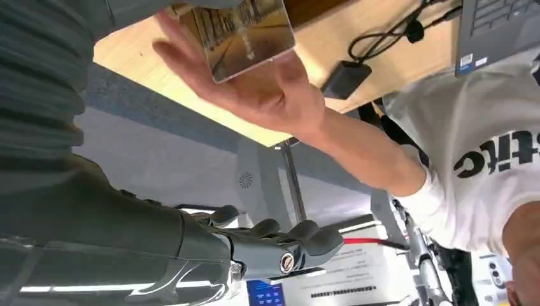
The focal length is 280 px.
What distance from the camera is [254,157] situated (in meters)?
1.52

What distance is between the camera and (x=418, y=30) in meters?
0.34

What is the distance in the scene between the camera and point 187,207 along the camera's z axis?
3.54 m

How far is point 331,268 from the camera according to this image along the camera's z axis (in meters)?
7.05

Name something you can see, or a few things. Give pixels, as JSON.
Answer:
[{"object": "card", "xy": [236, 32]}]
